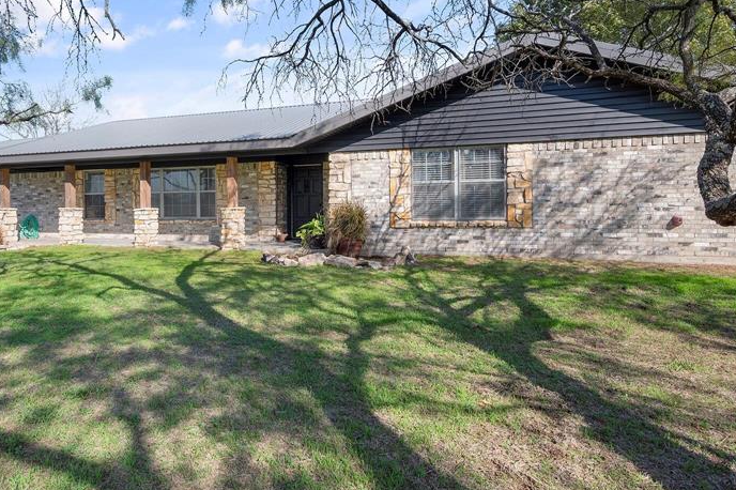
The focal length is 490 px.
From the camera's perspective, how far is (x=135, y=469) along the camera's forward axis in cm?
279

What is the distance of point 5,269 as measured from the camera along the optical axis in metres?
9.12

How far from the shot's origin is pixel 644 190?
34.5 ft

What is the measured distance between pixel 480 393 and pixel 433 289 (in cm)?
404

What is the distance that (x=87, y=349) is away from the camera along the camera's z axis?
4.76 m

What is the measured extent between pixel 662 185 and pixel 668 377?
22.4ft

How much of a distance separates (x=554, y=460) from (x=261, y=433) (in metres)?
1.79

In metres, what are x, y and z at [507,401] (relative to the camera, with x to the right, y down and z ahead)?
(1.02, 1.16, 4.01)

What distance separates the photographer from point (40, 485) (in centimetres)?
256

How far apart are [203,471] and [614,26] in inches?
658

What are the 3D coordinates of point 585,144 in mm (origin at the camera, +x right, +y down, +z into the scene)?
(4377, -2097, 10720)

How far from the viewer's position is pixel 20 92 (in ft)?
34.2

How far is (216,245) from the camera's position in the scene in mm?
13163

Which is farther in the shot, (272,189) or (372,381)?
(272,189)

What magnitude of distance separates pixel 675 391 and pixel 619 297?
3.47 metres

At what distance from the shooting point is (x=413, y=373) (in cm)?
448

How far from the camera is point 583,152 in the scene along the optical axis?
10759 mm

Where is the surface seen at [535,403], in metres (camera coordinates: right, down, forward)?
(1.22, 1.17, 4.01)

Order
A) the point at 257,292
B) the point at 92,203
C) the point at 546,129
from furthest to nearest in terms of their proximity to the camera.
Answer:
the point at 92,203, the point at 546,129, the point at 257,292

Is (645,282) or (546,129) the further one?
(546,129)

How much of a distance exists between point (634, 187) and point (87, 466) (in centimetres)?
1064

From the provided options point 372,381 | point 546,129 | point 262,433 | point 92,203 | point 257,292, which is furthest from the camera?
point 92,203
